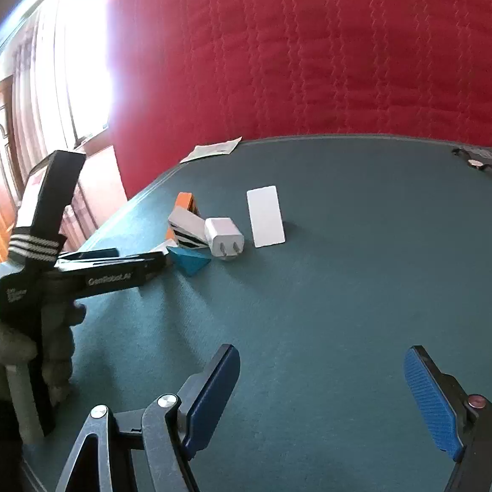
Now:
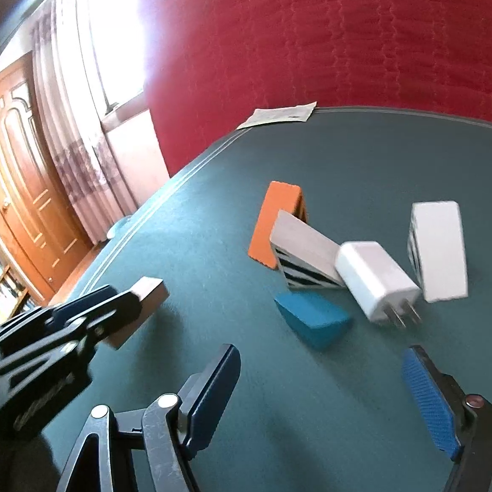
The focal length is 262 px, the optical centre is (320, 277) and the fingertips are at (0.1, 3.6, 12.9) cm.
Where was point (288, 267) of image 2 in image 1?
[179, 235]
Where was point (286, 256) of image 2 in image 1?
[177, 228]
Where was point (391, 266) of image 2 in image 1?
[229, 226]
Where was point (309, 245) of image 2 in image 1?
[191, 222]
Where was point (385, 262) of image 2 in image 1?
[226, 225]
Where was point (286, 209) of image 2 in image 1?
[183, 206]
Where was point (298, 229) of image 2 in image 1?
[186, 215]
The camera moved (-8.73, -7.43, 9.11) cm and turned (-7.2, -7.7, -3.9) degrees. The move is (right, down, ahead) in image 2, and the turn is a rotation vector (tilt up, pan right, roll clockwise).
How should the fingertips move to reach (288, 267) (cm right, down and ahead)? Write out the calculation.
Same point in image 1: (179, 235)
Lens distortion: too large to triangulate
Depth ≈ 15.2 cm
Right of the camera = (x - centre x) · depth / focal length = (288 - 320) · 15.2 / 262 = -1.9 cm
Down from the camera = (y - centre y) · depth / focal length = (267 - 277) · 15.2 / 262 = -0.6 cm
Offset = (right, down, depth) - fingertips = (-1.9, -0.6, 15.2) - (0.1, 3.6, 12.9) = (-2.0, -4.2, 2.3) cm
Is that point where the fingertips would close? no
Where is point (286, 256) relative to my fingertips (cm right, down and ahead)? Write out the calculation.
Same point in image 1: (177, 228)
Lens distortion: too large to triangulate
Depth ≈ 14.5 cm
Right of the camera = (x - centre x) · depth / focal length = (286 - 320) · 14.5 / 262 = -1.9 cm
Down from the camera = (y - centre y) · depth / focal length = (256 - 277) · 14.5 / 262 = -1.2 cm
Offset = (right, down, depth) - fingertips = (-1.9, -1.2, 14.5) - (0.1, 3.6, 12.9) = (-2.0, -4.8, 1.6) cm
Is that point where the fingertips would close? no
